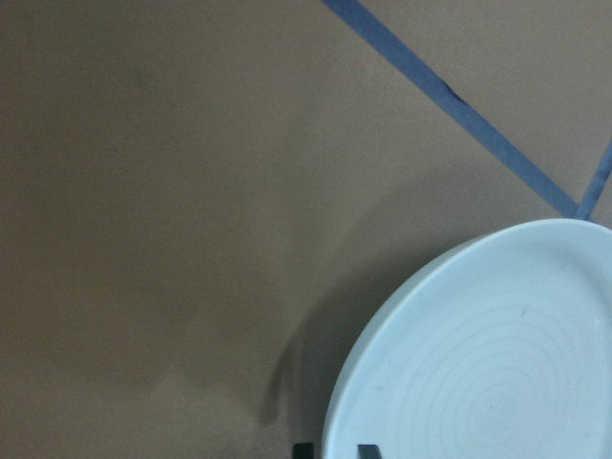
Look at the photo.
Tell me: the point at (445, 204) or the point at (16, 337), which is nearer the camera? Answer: That would be the point at (16, 337).
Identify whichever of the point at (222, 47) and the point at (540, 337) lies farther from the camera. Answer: The point at (540, 337), I'd say.
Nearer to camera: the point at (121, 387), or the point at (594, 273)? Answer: Looks like the point at (121, 387).
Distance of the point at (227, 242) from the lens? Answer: About 15.6 cm.
